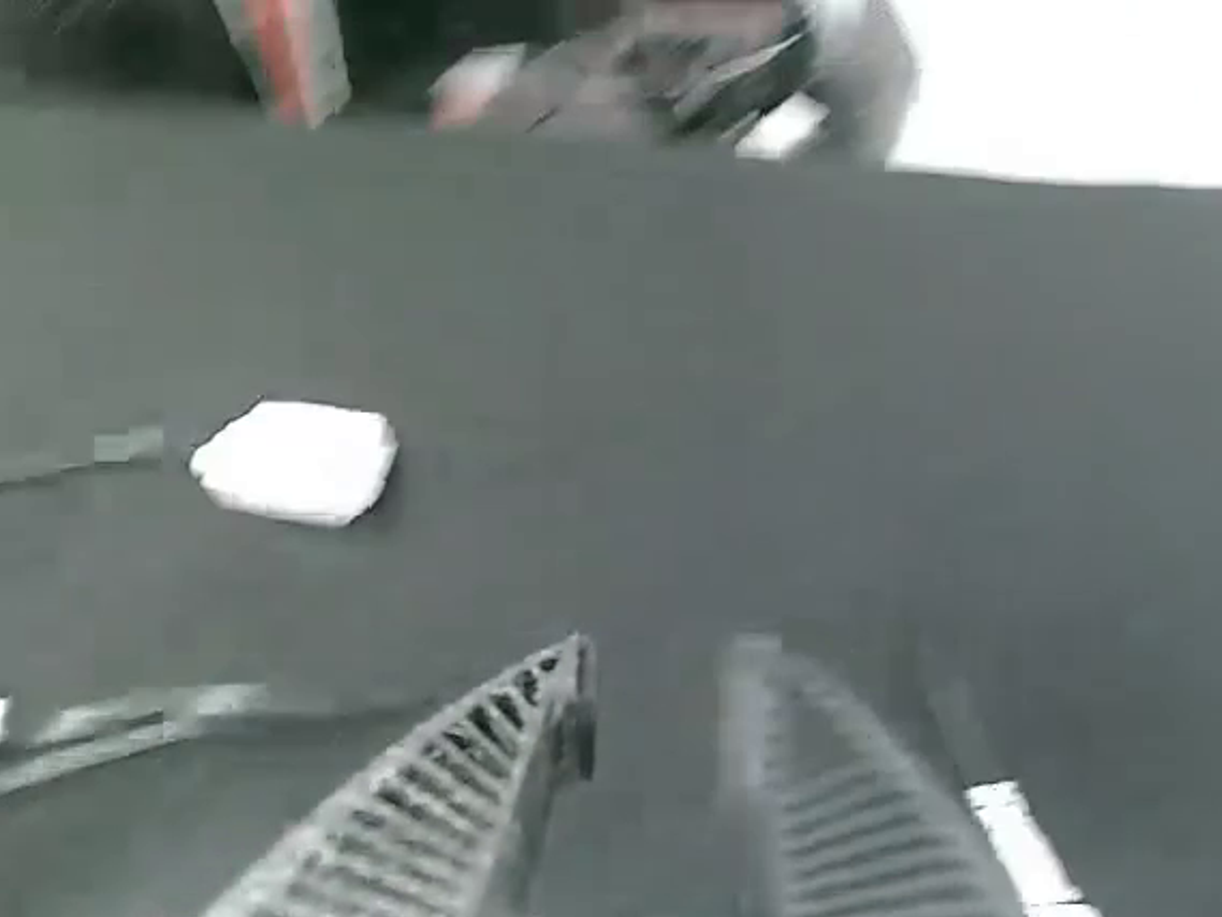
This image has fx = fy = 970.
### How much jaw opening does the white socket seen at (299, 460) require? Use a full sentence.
To grasp the white socket seen at (299, 460), the gripper must open about 0.043 meters.

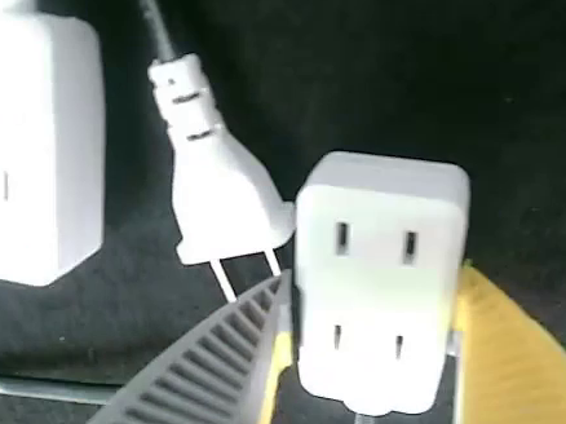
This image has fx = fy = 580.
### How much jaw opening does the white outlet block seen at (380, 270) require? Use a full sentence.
To grasp the white outlet block seen at (380, 270), the gripper must open about 0.033 meters.

